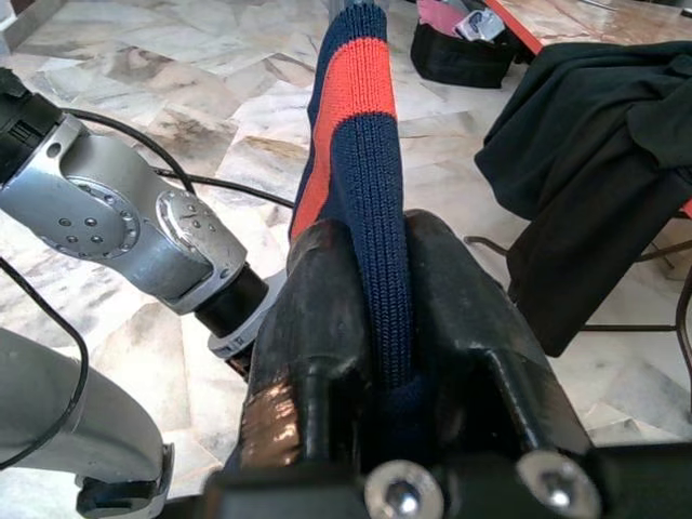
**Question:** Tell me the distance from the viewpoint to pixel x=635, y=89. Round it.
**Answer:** 58 centimetres

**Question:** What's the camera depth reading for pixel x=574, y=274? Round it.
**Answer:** 60 centimetres

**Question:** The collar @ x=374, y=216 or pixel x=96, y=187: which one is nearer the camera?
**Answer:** the collar @ x=374, y=216

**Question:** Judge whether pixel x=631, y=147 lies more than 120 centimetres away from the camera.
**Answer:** no

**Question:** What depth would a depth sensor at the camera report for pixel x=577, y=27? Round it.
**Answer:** 85 centimetres

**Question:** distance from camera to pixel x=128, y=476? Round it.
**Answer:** 44 centimetres

